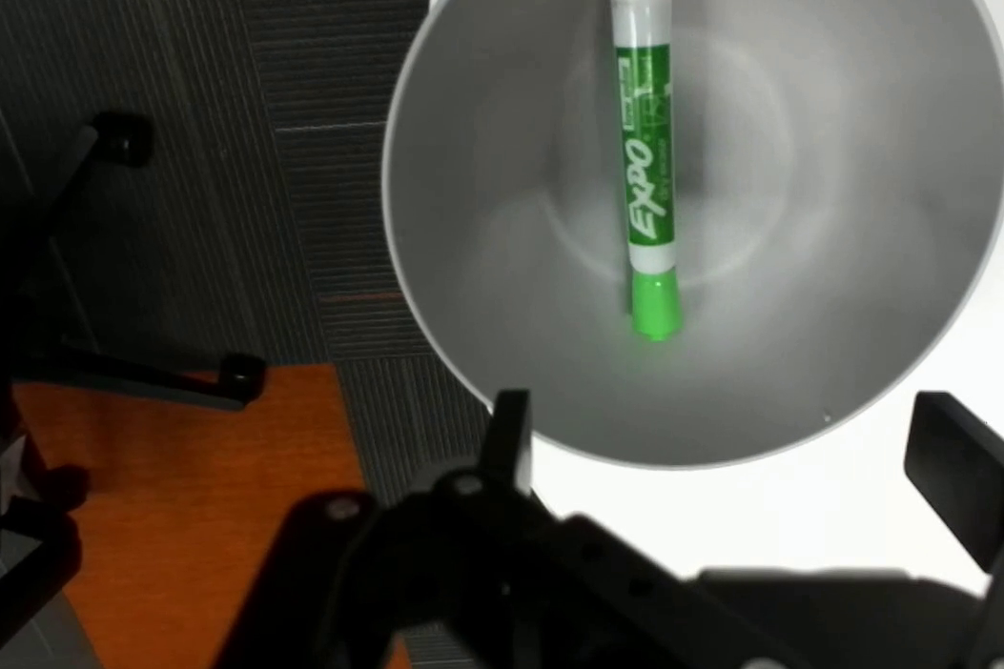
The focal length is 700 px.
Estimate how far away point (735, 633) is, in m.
0.075
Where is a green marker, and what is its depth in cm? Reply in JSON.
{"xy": [650, 153], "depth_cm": 22.9}
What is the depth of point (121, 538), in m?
1.296
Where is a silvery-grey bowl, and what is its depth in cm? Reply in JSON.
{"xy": [857, 240], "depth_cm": 24.1}
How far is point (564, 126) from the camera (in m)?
0.243
